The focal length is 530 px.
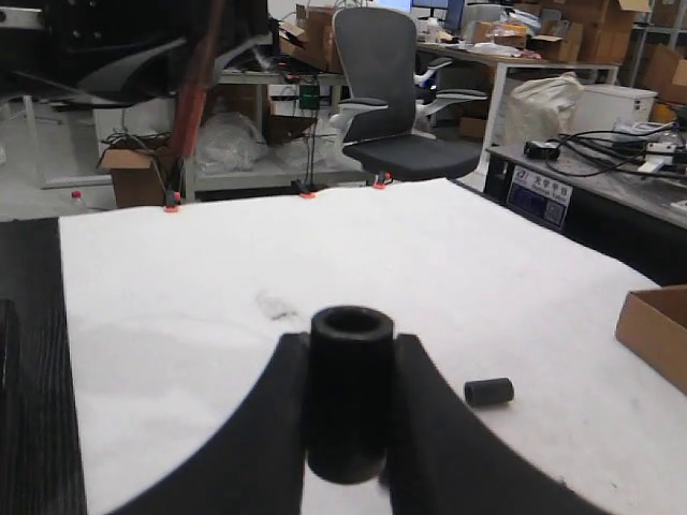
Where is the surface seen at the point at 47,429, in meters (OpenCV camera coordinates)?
(-0.197, 0.125, 0.341)

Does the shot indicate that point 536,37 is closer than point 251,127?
No

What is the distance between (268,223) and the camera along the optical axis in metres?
0.68

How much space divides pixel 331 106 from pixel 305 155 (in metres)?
0.26

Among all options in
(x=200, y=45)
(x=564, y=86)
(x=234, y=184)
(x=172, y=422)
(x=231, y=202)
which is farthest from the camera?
(x=564, y=86)

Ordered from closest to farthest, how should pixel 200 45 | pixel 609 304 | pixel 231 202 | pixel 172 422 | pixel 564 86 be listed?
pixel 200 45
pixel 172 422
pixel 609 304
pixel 231 202
pixel 564 86

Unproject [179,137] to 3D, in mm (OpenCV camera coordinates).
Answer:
(-63, -35, 190)

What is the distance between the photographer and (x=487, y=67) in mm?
3699

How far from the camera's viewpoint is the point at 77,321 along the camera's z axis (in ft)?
1.48

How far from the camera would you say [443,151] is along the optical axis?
2196 mm

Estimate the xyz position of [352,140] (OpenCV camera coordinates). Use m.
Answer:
(0.000, -0.400, 2.195)

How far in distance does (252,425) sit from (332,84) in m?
2.29

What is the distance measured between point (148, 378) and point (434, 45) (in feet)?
12.33

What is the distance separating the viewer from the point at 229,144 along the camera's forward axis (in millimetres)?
2289

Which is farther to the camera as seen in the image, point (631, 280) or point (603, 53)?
point (603, 53)

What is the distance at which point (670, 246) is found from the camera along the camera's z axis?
2.092ft

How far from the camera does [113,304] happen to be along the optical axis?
0.48m

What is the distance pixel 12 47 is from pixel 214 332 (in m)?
0.30

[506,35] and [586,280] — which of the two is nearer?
[586,280]

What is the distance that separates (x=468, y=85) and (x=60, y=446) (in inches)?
151.05

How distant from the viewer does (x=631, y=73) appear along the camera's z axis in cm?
373.9

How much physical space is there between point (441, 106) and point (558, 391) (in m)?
2.13

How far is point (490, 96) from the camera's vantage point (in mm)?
3591
